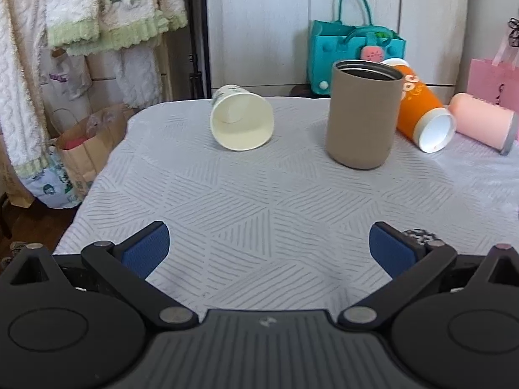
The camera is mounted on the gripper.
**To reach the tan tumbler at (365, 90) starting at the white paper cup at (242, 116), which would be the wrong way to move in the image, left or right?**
left

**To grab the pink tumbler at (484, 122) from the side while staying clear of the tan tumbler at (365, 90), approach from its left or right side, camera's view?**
right

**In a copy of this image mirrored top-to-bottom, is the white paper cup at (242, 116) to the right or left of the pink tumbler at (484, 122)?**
left

